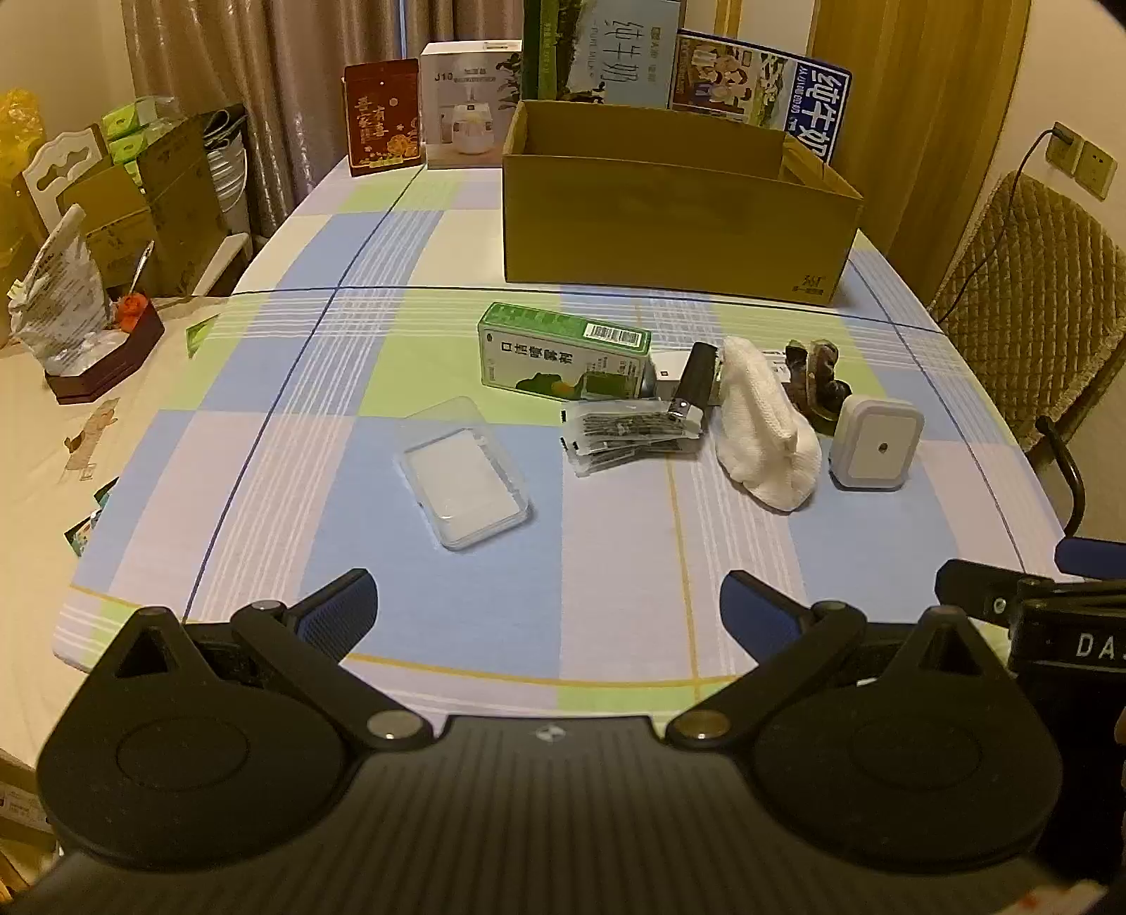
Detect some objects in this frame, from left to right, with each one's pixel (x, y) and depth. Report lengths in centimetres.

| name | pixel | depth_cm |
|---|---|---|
| brown cardboard box | [178, 208] | 94.8 |
| clear plastic case | [469, 490] | 32.6 |
| green and white box | [526, 349] | 35.5 |
| small plastic packet | [584, 465] | 33.8 |
| brown cardboard box | [593, 193] | 40.7 |
| small plastic packet | [593, 426] | 33.4 |
| white sock | [763, 443] | 29.9 |

